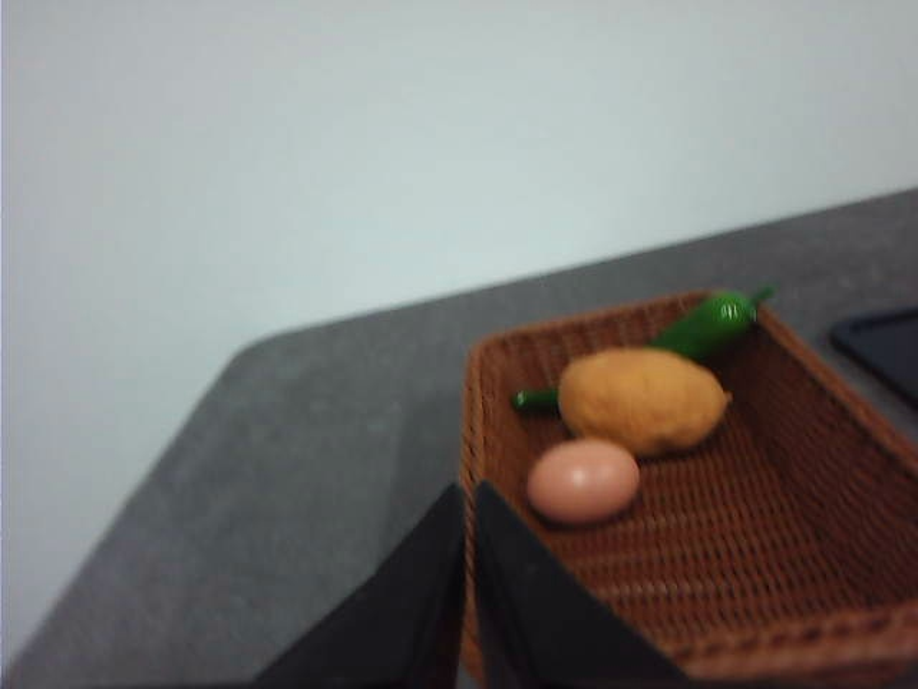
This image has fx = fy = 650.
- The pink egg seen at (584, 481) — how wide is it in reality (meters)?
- That'd be about 0.058 m.
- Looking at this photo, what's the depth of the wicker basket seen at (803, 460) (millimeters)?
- 333 mm.
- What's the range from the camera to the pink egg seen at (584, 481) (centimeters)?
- Depth: 33.1 cm.
